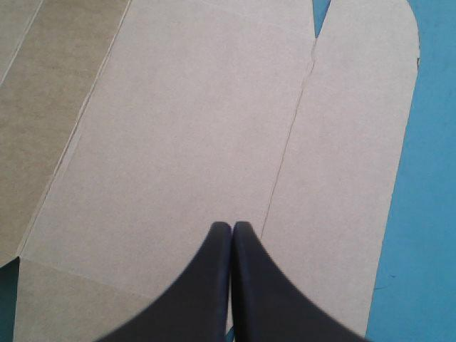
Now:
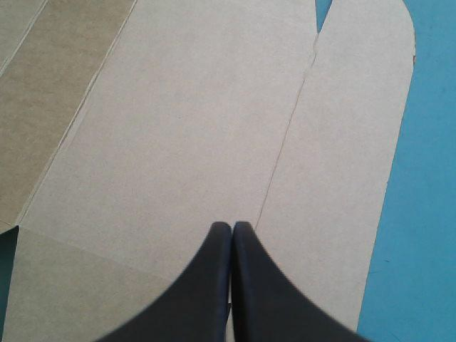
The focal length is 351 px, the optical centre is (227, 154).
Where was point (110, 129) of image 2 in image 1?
[105, 152]
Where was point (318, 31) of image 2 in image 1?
[316, 36]
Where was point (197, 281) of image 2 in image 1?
on the gripper
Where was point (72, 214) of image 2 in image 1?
[72, 243]
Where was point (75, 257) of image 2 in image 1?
[78, 286]
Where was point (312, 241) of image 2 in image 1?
[316, 260]
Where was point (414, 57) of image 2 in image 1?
[418, 59]
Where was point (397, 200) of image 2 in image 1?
[403, 213]
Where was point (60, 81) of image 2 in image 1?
[53, 104]
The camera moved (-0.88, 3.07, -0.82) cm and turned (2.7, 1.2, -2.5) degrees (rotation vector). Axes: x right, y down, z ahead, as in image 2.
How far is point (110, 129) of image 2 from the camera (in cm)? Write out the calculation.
Same point in image 1: (105, 152)
Lens distortion: small
Without the rotation = (105, 152) rotated by (-2.7, -1.2, 2.5) degrees = (96, 163)
Parallax in y = 163 - 129 = 34 px
Pixels from centre = 163 - 154 = 9 px
Depth = (focal length * move down - pixels from centre * move ahead) / parallax = (351 * 3.07 - 9 * (-0.82)) / 34 = (1077.57 - (-7.38)) / 34 = 1084.95 / 34 = 31.9 cm
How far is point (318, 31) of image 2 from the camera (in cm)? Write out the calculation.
Same point in image 1: (316, 36)
Lens distortion: small
Without the rotation = (316, 36) rotated by (-2.7, -1.2, 2.5) degrees = (312, 58)
Parallax in y = 58 - 31 = 27 px
Pixels from centre = 58 - 154 = -96 px
Depth = (focal length * move down - pixels from centre * move ahead) / parallax = (351 * 3.07 - (-96) * (-0.82)) / 27 = (1077.57 - 78.72) / 27 = 998.85 / 27 = 37.0 cm
